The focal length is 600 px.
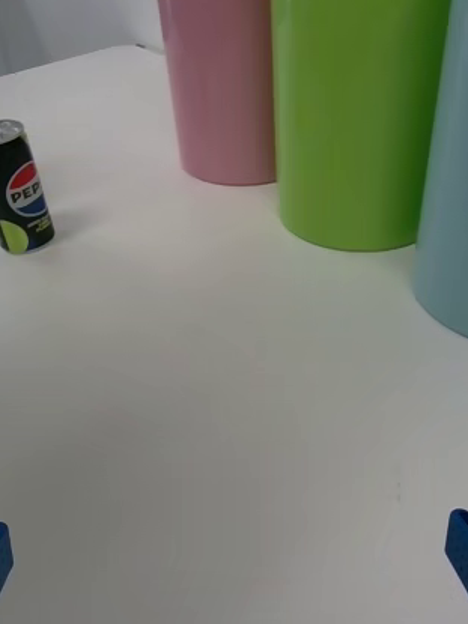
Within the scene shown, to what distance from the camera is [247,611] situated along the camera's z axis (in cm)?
26.2

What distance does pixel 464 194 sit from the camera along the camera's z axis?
0.363 m

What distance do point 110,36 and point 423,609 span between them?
1.068 m

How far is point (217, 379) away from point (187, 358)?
30 millimetres

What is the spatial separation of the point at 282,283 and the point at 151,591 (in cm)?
26.5

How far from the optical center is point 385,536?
0.289 meters

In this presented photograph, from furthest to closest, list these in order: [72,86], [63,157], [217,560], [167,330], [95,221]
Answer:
[72,86]
[63,157]
[95,221]
[167,330]
[217,560]

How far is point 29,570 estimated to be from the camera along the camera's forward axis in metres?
0.281

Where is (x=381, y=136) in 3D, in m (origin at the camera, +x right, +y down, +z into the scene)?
(0.106, -0.126, 0.440)

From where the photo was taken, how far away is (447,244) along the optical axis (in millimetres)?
388

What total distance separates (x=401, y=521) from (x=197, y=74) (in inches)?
16.65

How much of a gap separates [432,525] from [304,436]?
0.086m

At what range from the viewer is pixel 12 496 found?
31.7cm

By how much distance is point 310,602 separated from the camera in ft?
0.864

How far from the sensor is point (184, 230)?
0.544m

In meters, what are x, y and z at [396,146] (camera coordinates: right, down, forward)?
(0.118, -0.120, 0.445)

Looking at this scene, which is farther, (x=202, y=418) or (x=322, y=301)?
(x=322, y=301)

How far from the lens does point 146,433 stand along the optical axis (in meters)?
0.353

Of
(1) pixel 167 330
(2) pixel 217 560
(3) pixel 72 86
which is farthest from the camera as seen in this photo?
(3) pixel 72 86

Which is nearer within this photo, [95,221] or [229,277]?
[229,277]

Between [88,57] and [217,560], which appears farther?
[88,57]

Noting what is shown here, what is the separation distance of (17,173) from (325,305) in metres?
0.270

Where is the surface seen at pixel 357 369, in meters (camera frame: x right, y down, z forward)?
(0.081, 0.038, 0.389)
